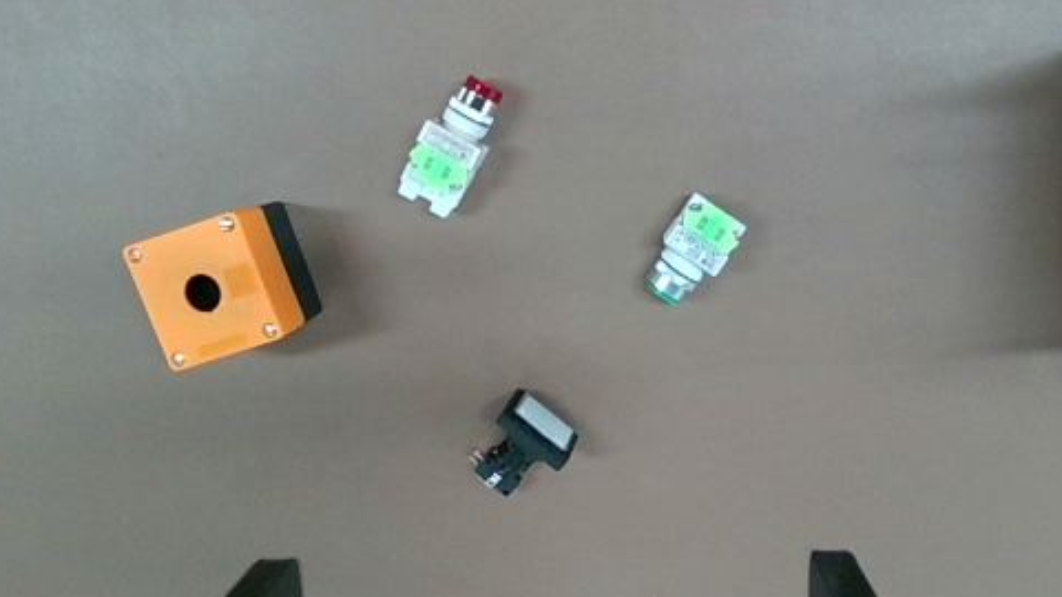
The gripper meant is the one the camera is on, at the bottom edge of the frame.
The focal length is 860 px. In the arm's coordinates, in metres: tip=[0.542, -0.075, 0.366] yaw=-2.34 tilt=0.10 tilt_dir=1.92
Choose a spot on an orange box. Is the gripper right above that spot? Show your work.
Orange box: at (222, 284)
Where the gripper would land: (625, 243)
Gap right in the image ≈ -0.225 m
Gap up in the image ≈ -0.009 m
Image right, in the arm's axes = (cos(yaw), sin(yaw)) = (cos(-2.34), sin(-2.34)) = (-0.696, -0.718)
Image up, in the arm's axes = (-sin(yaw), cos(yaw)) = (0.718, -0.696)
Move = gap right × image right + gap up × image up = -0.225 × (-0.696, -0.718) + (-0.009) × (0.718, -0.696) = (0.150, 0.168) m
Goal = tip + move = (0.542, -0.075) + (0.150, 0.168) = (0.692, 0.093) m
Length of the move = √(0.150² + 0.168²) = 0.225 m
Lined up (within 0.02 m)? 0.225 ≥ 0.02, so no
